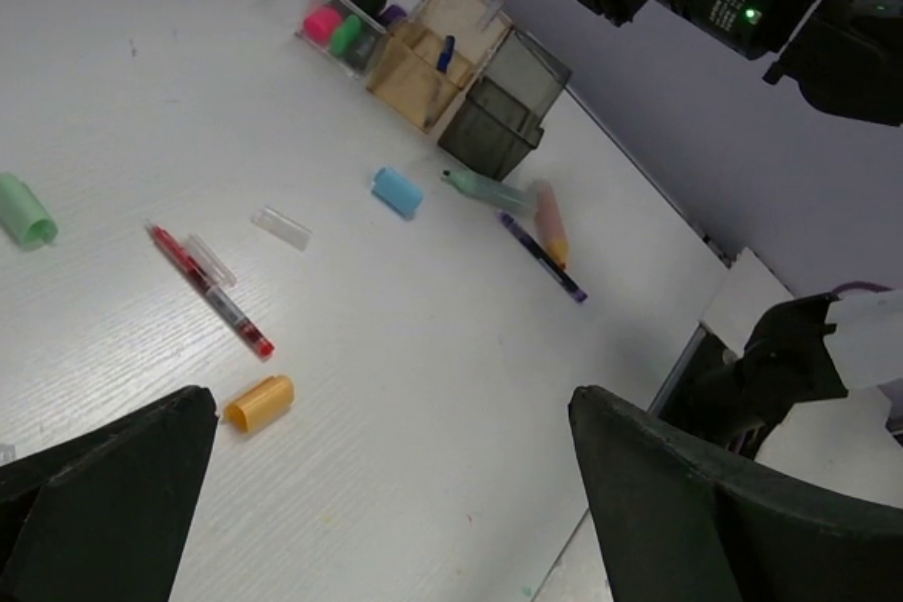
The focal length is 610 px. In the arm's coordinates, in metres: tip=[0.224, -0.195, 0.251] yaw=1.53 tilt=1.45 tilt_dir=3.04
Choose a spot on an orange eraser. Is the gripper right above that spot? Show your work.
Orange eraser: pixel (258, 401)
Where the gripper would land: (220, 561)
Offset right in the picture ≈ 0.005 m
Offset up in the picture ≈ 0.090 m
Picture right, in the arm's axes = (cos(yaw), sin(yaw)) = (cos(1.53), sin(1.53)) = (0.041, 0.999)
Picture up, in the arm's axes = (-sin(yaw), cos(yaw)) = (-0.999, 0.041)
Move = offset right · picture right + offset up · picture up = 0.005 · (0.041, 0.999) + 0.090 · (-0.999, 0.041) = (-0.090, 0.009) m
Target = tip + move = (0.224, -0.195) + (-0.090, 0.009) = (0.134, -0.186) m
Length of the move = √((-0.090)² + 0.009²) = 0.090 m
Lined up (within 0.02 m)? 0.090 ≥ 0.02, so no
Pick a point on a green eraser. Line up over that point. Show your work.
Green eraser: pixel (19, 210)
Where the gripper would land: (220, 561)
Offset right in the picture ≈ -0.148 m
Offset up in the picture ≈ 0.179 m
Picture right, in the arm's axes = (cos(yaw), sin(yaw)) = (cos(1.53), sin(1.53)) = (0.041, 0.999)
Picture up, in the arm's axes = (-sin(yaw), cos(yaw)) = (-0.999, 0.041)
Move = offset right · picture right + offset up · picture up = -0.148 · (0.041, 0.999) + 0.179 · (-0.999, 0.041) = (-0.185, -0.141) m
Target = tip + move = (0.224, -0.195) + (-0.185, -0.141) = (0.039, -0.336) m
Length of the move = √((-0.185)² + (-0.141)²) = 0.233 m
Already lined up (within 0.02 m)? 0.233 ≥ 0.02, so no
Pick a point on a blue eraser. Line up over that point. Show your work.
Blue eraser: pixel (398, 191)
Where the gripper would land: (220, 561)
Offset right in the picture ≈ 0.096 m
Offset up in the picture ≈ 0.299 m
Picture right, in the arm's axes = (cos(yaw), sin(yaw)) = (cos(1.53), sin(1.53)) = (0.041, 0.999)
Picture up, in the arm's axes = (-sin(yaw), cos(yaw)) = (-0.999, 0.041)
Move = offset right · picture right + offset up · picture up = 0.096 · (0.041, 0.999) + 0.299 · (-0.999, 0.041) = (-0.295, 0.108) m
Target = tip + move = (0.224, -0.195) + (-0.295, 0.108) = (-0.071, -0.087) m
Length of the move = √((-0.295)² + 0.108²) = 0.314 m
Already lined up (within 0.02 m)? 0.314 ≥ 0.02, so no
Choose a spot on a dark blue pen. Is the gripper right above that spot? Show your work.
Dark blue pen: pixel (541, 256)
Where the gripper would land: (220, 561)
Offset right in the picture ≈ 0.251 m
Offset up in the picture ≈ 0.292 m
Picture right, in the arm's axes = (cos(yaw), sin(yaw)) = (cos(1.53), sin(1.53)) = (0.041, 0.999)
Picture up, in the arm's axes = (-sin(yaw), cos(yaw)) = (-0.999, 0.041)
Move = offset right · picture right + offset up · picture up = 0.251 · (0.041, 0.999) + 0.292 · (-0.999, 0.041) = (-0.281, 0.263) m
Target = tip + move = (0.224, -0.195) + (-0.281, 0.263) = (-0.057, 0.068) m
Length of the move = √((-0.281)² + 0.263²) = 0.385 m
Lined up (within 0.02 m)? 0.385 ≥ 0.02, so no
